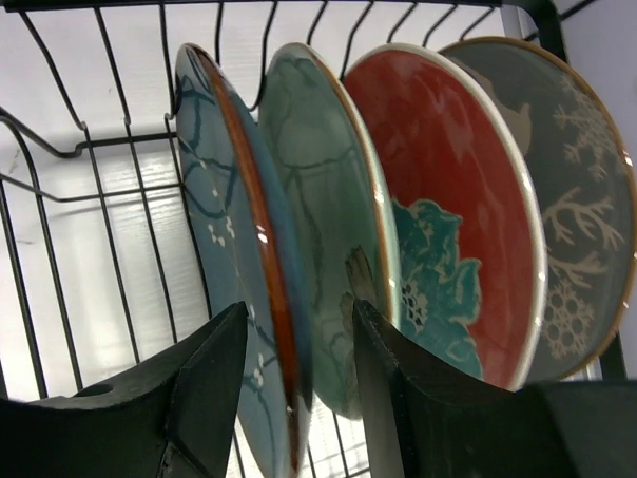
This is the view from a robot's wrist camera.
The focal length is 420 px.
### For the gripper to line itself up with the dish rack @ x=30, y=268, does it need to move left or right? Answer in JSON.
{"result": "left"}

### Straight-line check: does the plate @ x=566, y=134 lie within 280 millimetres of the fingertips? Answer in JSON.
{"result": true}

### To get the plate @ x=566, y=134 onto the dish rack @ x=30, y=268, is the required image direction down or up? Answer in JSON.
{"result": "down"}

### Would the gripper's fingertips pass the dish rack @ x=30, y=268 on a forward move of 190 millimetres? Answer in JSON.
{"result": true}

